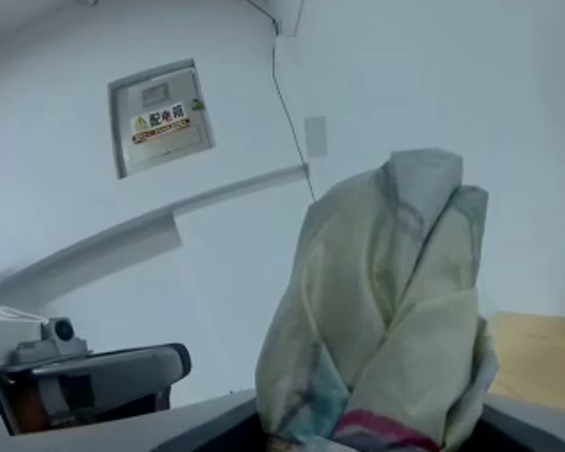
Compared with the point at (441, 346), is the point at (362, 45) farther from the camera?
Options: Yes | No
Yes
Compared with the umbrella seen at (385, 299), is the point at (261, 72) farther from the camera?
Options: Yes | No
Yes
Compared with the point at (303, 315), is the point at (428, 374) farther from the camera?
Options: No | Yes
No
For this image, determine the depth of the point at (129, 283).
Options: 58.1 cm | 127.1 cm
127.1 cm
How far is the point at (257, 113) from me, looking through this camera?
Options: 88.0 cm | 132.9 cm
132.9 cm
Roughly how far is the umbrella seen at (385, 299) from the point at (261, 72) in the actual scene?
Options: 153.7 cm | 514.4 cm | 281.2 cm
153.7 cm
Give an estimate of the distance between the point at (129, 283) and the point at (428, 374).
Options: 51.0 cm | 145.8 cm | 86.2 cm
145.8 cm
